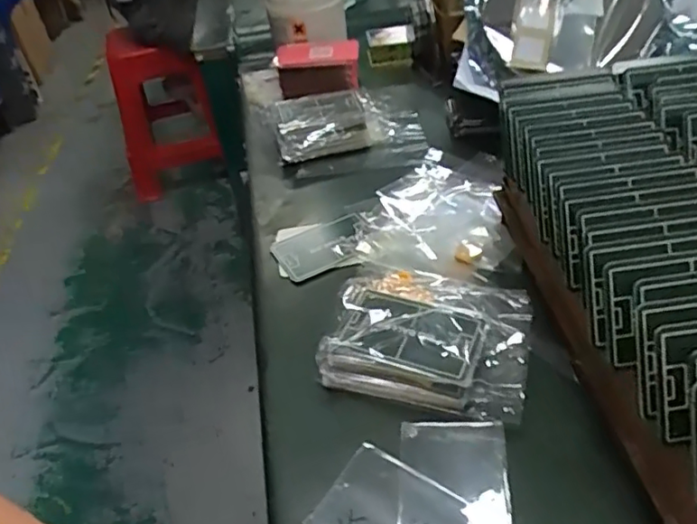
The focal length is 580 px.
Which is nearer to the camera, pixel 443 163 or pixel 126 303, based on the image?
pixel 443 163

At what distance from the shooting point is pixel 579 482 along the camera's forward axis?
0.998ft

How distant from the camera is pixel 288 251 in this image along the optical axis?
48.4cm

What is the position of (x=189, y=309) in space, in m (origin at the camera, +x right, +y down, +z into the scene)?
(-0.432, 0.128, 1.580)

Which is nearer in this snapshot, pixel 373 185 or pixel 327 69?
pixel 373 185

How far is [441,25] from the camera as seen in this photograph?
683 mm

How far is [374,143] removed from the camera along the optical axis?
23.09 inches

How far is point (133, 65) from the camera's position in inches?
67.54

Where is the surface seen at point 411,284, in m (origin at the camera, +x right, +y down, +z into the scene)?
(0.044, 0.015, 0.407)

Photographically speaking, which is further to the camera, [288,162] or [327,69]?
[327,69]

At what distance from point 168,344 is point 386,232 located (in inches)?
44.94

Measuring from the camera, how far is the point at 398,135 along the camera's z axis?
58.7 cm

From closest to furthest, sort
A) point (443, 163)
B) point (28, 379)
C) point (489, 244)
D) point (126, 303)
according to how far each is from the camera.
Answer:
point (489, 244) < point (443, 163) < point (28, 379) < point (126, 303)

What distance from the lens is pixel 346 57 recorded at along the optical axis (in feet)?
2.190

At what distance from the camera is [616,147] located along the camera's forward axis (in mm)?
354

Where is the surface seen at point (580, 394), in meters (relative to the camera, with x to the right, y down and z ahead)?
(0.133, 0.076, 0.335)

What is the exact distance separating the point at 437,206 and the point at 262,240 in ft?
0.491

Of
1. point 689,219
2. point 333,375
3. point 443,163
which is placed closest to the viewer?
point 689,219

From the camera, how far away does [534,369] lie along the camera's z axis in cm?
36.4

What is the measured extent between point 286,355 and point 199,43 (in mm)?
547

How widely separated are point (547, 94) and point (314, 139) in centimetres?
23.5

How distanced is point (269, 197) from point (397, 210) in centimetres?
12.8

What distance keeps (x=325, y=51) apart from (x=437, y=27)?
140 mm
